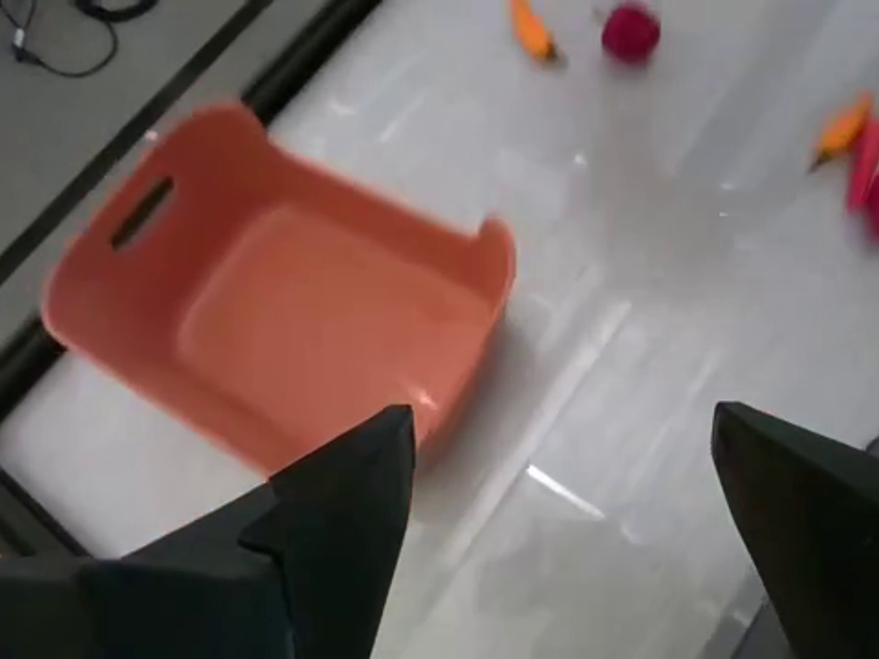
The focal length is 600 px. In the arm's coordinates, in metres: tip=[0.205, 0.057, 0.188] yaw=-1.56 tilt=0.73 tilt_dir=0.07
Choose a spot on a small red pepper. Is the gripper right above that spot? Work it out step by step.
Small red pepper: at (872, 140)
Where the gripper would land: (550, 521)
Gap right in the picture ≈ 0.189 m
Gap up in the picture ≈ 0.202 m
Picture right, in the arm's axes = (cos(yaw), sin(yaw)) = (cos(-1.56), sin(-1.56)) = (0.011, -1.000)
Picture up, in the arm's axes = (-sin(yaw), cos(yaw)) = (1.000, 0.011)
Move = gap right × picture right + gap up × picture up = 0.189 × (0.011, -1.000) + 0.202 × (1.000, 0.011) = (0.204, -0.187) m
New position = tip + move = (0.205, 0.057) + (0.204, -0.187) = (0.409, -0.130) m
Distance to move = √(0.204² + (-0.187)²) = 0.277 m
Lined up (within 0.02 m)? 0.277 ≥ 0.02, so no
